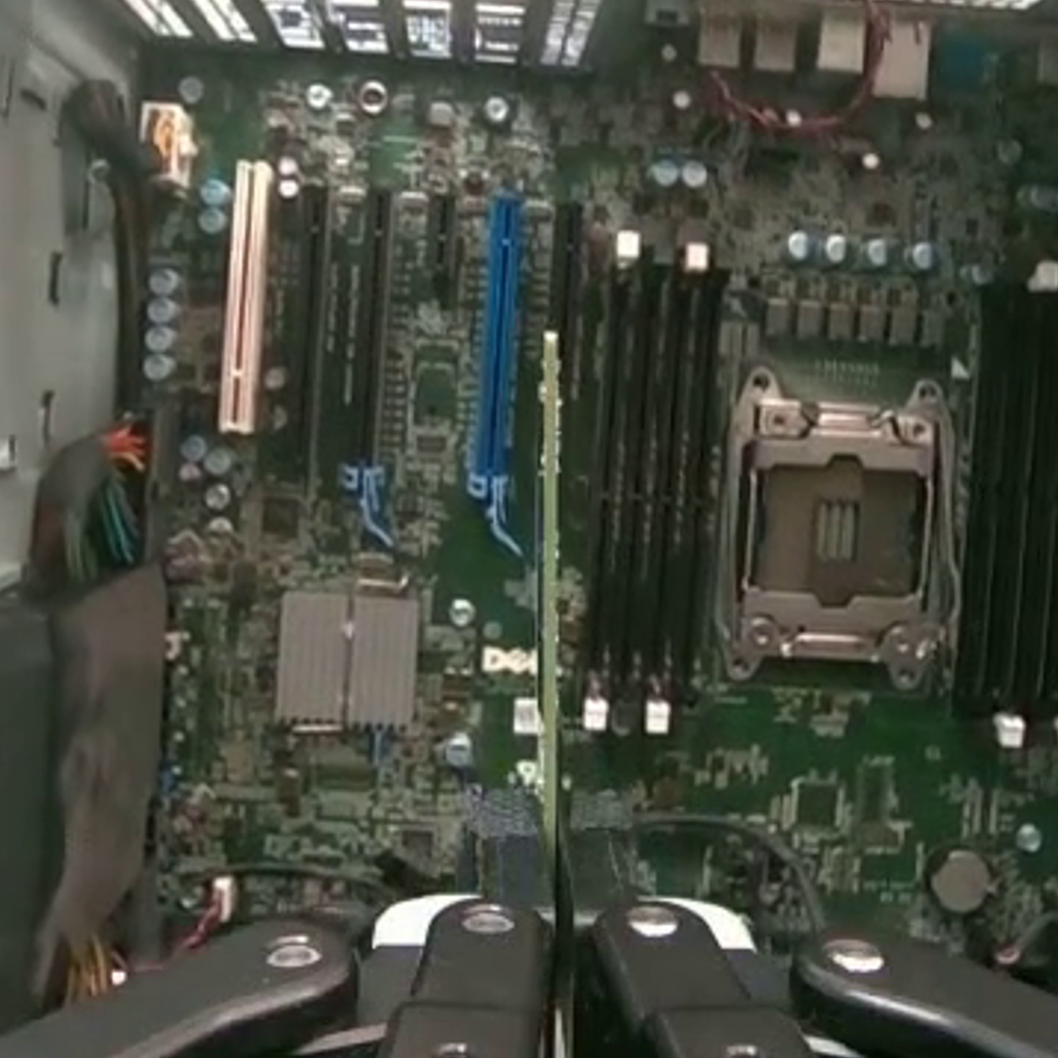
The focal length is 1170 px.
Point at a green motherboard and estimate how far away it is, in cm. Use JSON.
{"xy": [453, 217], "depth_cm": 37.2}
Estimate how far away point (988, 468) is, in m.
0.38
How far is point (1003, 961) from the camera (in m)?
0.38
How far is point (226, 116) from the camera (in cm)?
37.8
